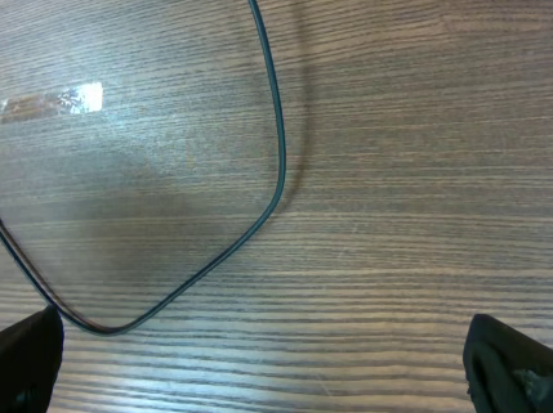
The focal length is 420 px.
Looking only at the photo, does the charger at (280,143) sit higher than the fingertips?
Yes.
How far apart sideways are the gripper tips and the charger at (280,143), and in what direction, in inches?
0.3 inches to the right.
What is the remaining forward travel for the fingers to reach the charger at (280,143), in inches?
6.2 inches.
